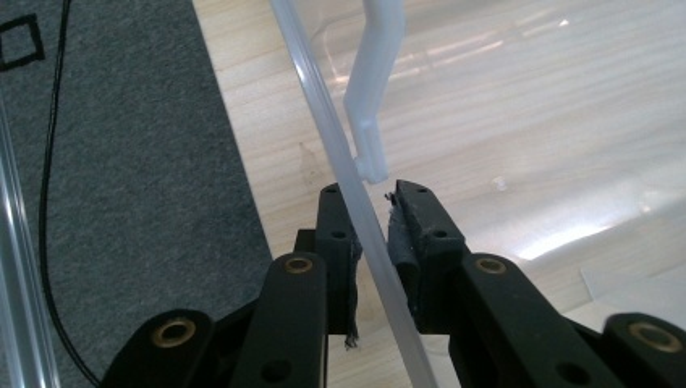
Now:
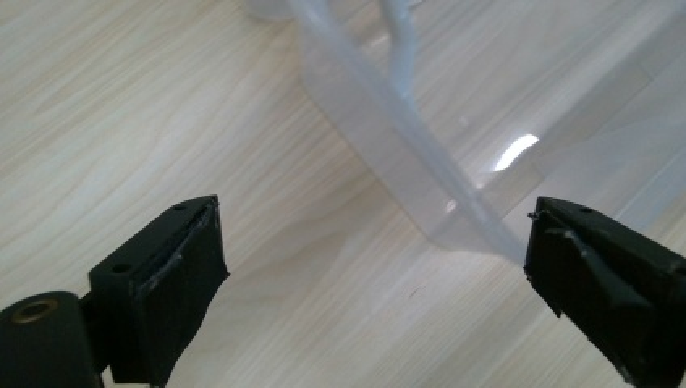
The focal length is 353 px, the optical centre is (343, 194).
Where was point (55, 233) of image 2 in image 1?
out of view
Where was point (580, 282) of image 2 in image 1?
on the gripper
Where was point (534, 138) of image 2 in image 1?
out of view
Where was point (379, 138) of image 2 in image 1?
out of view
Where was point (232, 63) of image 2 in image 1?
out of view
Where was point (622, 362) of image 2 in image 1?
on the gripper
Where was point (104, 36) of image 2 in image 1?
out of view
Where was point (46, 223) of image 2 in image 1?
out of view
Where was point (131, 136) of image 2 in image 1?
out of view
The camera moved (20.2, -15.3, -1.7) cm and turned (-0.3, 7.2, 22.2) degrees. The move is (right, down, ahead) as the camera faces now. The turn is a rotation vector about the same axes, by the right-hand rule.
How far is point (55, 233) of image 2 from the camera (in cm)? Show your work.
Same point in image 1: out of view, so can't triangulate
Estimated depth ≈ 20.9 cm
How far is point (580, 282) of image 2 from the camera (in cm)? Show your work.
Same point in image 1: it moves with the camera, so can't triangulate
Estimated depth ≈ 7.5 cm
